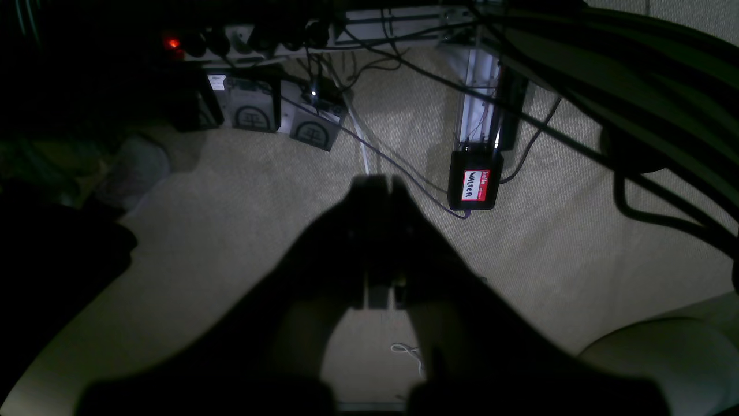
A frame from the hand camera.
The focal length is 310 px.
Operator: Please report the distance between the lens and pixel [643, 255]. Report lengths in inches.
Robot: 20.6
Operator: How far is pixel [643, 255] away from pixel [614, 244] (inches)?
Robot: 2.4
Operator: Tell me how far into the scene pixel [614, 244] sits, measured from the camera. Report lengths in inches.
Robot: 20.3
